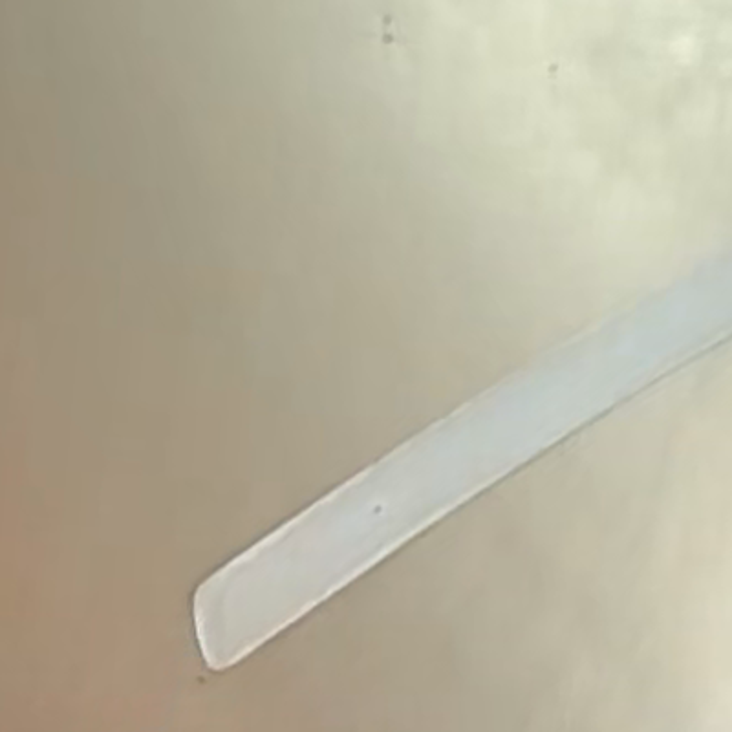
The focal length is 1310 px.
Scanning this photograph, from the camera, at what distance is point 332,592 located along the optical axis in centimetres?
28.2

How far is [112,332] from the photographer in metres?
0.30

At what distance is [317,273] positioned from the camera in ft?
0.98

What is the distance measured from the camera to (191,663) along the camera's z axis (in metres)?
0.28

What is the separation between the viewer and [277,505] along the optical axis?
288 millimetres

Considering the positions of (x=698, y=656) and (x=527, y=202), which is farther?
(x=527, y=202)

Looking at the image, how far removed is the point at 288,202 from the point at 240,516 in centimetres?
7.2

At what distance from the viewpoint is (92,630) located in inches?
11.08

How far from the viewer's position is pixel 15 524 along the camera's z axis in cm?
28.3

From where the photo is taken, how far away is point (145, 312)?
0.30m

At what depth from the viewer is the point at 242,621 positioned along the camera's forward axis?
0.28 m

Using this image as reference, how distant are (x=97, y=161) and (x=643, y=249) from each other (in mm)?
124

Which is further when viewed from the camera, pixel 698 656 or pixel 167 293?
pixel 167 293

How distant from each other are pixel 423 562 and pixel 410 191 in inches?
3.36

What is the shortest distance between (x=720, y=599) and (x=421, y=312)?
91 mm

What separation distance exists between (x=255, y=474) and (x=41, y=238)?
70mm

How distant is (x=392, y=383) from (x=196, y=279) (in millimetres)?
49

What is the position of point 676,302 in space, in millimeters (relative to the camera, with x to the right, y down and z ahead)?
(69, -14, 285)

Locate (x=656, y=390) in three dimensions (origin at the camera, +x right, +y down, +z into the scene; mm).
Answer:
(63, 5, 280)

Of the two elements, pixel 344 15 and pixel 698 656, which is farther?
pixel 344 15

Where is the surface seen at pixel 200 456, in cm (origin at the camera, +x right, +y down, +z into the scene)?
(-3.5, 2.0, 28.9)
